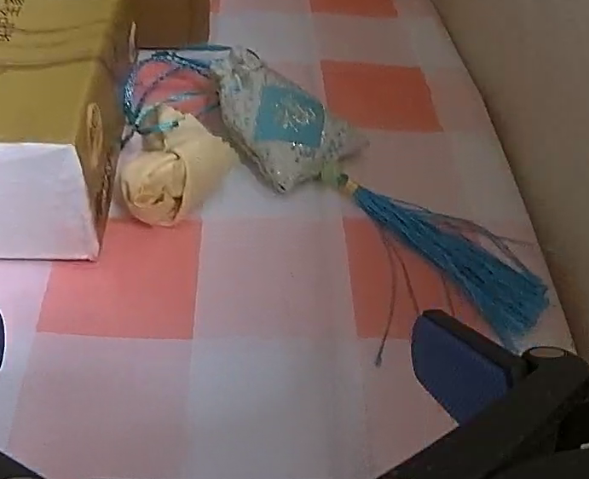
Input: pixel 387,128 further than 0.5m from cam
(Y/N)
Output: N
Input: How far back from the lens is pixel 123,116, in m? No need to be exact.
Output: 0.27m
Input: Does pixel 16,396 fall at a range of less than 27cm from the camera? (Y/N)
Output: Y
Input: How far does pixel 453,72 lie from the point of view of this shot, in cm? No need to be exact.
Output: 33cm
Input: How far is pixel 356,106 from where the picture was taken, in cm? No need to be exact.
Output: 30cm
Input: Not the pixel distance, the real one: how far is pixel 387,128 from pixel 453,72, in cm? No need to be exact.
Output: 7cm
